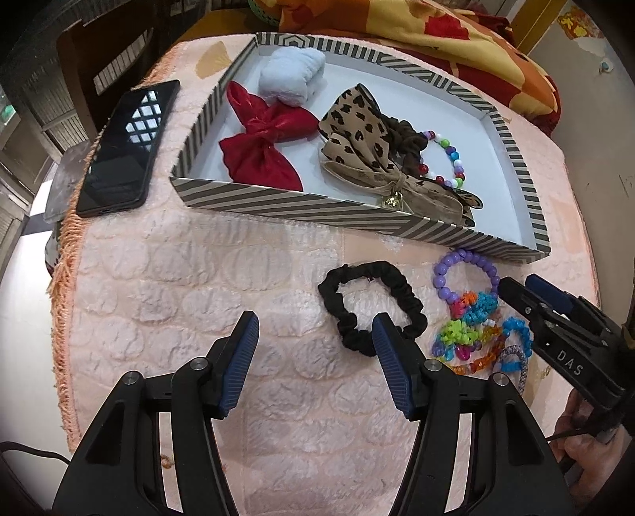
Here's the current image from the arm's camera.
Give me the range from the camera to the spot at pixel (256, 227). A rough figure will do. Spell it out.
One hundred fifty-four millimetres

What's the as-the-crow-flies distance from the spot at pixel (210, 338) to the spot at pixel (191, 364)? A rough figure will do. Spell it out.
Sixty-one millimetres

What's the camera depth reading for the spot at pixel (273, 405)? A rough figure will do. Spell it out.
One hundred twenty-six millimetres

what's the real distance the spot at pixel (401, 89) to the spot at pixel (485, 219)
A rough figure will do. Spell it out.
One hundred eighty millimetres

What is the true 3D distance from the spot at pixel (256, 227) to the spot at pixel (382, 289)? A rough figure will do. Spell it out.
Ninety-two millimetres

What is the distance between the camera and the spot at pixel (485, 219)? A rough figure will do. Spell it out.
One hundred ninety-three millimetres

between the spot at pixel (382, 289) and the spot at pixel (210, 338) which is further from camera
The spot at pixel (382, 289)

